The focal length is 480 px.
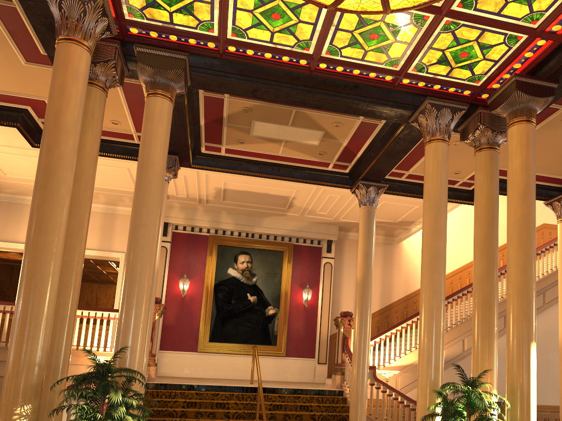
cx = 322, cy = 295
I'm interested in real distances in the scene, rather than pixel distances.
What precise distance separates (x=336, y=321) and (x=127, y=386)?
5.98m

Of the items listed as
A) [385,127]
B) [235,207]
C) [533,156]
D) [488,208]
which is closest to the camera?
[533,156]

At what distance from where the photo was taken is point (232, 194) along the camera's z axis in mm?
12410

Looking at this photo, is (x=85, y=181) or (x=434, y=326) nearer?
(x=85, y=181)

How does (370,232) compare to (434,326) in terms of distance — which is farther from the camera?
(370,232)

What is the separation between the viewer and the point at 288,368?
46.3ft

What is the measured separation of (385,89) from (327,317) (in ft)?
27.3

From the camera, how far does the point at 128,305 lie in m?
5.70

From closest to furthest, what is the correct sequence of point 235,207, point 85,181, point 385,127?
1. point 85,181
2. point 385,127
3. point 235,207

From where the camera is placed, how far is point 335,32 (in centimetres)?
600

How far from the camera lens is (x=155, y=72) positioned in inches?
239

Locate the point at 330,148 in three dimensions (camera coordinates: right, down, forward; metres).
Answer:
(0.19, -2.85, 9.23)

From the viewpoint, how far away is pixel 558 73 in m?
6.19

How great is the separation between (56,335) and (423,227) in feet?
16.2

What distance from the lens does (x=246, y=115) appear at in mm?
8165

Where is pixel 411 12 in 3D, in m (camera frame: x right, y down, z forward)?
(1.04, -3.33, 5.61)

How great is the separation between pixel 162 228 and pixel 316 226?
6151 mm

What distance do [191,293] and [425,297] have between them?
880 centimetres

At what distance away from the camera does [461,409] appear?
598cm

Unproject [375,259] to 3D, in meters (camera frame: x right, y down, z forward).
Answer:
(1.83, -1.16, 15.44)

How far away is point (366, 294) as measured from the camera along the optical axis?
383 inches

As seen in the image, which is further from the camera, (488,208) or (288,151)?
(288,151)

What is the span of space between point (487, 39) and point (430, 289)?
3236mm
